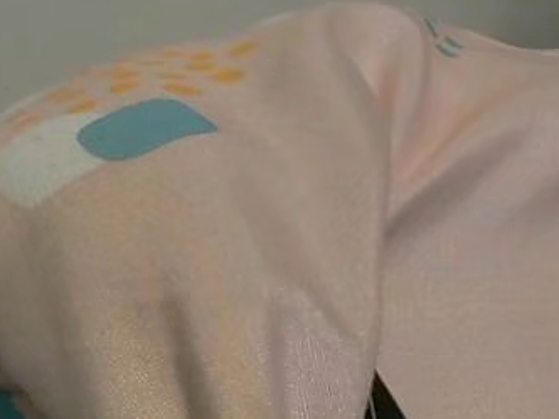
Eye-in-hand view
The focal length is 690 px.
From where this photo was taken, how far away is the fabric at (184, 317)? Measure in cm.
7.3

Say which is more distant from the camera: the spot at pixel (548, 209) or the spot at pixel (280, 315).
spot at pixel (548, 209)

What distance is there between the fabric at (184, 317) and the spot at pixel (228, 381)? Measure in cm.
0.9

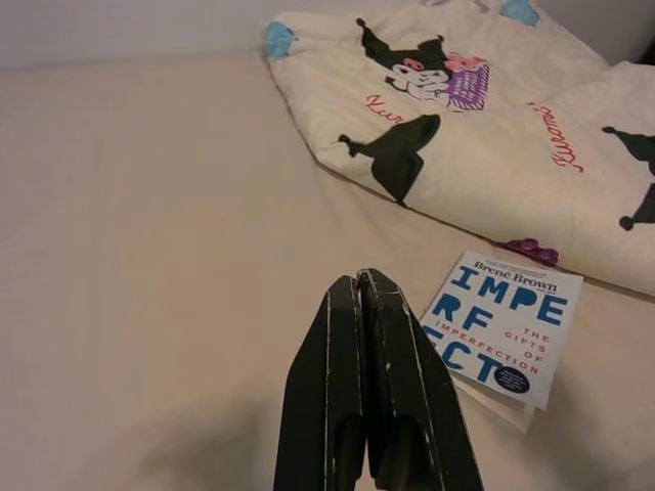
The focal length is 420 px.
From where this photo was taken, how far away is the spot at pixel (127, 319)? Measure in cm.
43.3

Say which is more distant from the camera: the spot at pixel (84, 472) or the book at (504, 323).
book at (504, 323)

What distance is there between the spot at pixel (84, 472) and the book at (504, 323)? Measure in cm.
42.3

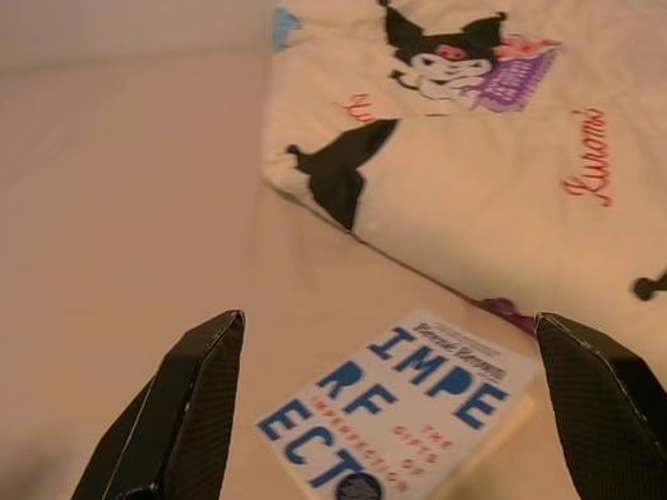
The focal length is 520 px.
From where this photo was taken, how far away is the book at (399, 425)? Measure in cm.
39.8

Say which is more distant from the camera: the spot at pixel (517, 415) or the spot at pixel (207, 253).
spot at pixel (207, 253)

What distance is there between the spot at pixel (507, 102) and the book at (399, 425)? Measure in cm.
42.0

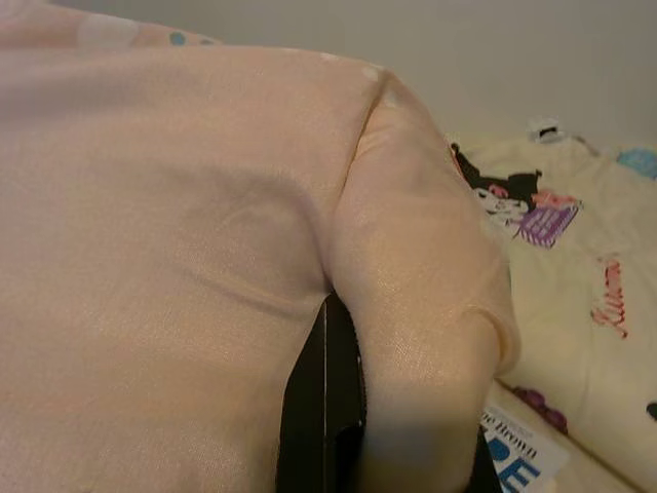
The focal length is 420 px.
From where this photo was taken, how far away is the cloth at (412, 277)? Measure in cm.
8.2

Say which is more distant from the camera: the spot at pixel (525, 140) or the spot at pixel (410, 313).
spot at pixel (525, 140)

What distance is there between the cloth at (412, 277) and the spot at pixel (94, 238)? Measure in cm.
8.7

